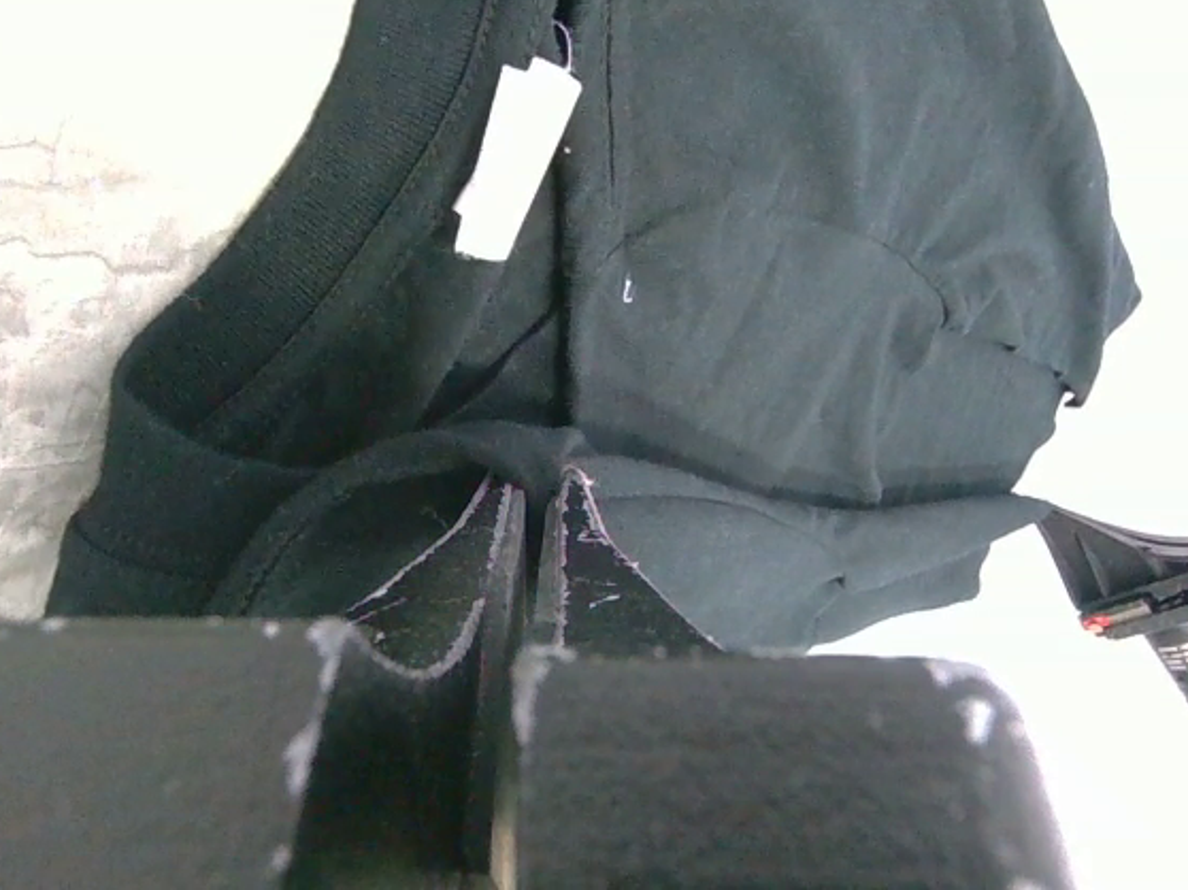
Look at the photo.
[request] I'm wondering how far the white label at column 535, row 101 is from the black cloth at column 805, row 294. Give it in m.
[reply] 0.148 m
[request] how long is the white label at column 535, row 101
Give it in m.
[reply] 0.036 m
